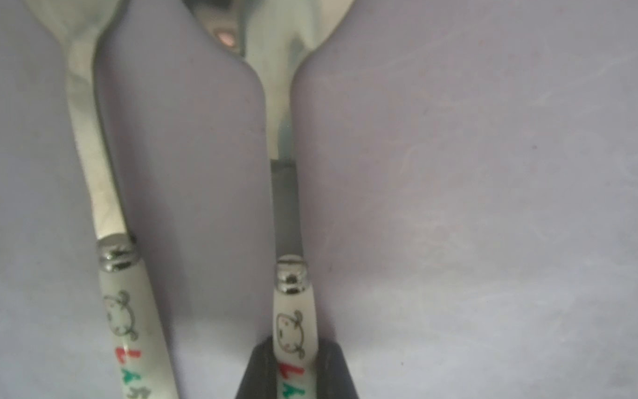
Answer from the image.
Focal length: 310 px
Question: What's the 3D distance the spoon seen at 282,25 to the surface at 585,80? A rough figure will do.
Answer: 6cm.

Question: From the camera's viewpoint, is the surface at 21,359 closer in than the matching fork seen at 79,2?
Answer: No.

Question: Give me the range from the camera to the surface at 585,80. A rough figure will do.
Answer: 6cm.

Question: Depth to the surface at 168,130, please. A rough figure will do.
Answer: 7cm.

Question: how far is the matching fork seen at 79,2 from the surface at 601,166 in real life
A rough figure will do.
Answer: 11cm.

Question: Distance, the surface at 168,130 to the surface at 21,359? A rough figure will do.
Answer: 9cm.

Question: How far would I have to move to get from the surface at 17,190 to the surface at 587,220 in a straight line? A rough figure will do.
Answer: 14cm.

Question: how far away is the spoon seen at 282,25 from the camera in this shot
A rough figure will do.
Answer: 6cm.

